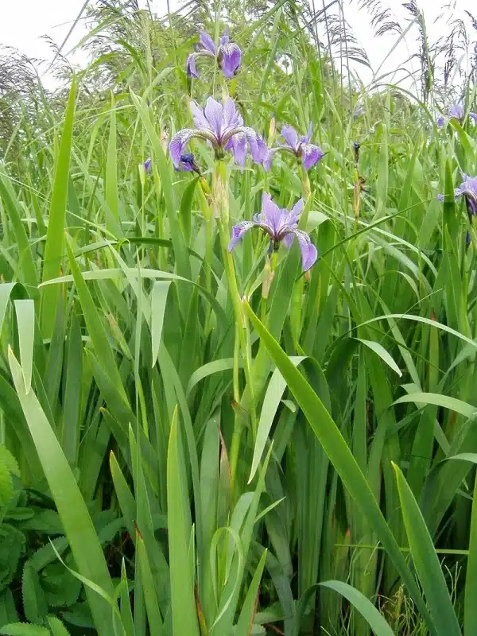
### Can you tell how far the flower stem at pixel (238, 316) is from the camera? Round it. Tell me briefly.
Roughly 86 centimetres.

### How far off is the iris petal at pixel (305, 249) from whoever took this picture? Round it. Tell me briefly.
Depth: 91 centimetres.

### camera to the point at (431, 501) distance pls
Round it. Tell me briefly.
98 centimetres.

